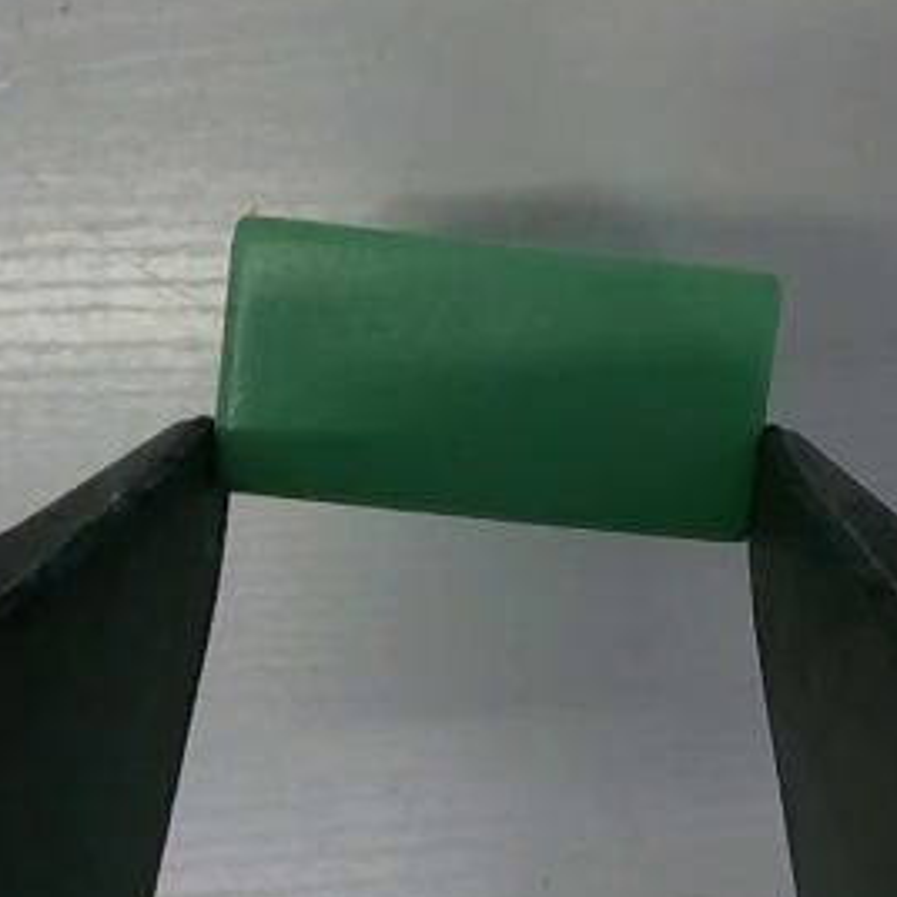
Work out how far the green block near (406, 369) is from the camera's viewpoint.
14.5 cm
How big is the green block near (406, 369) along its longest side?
6.0 cm
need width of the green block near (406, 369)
3.0 cm
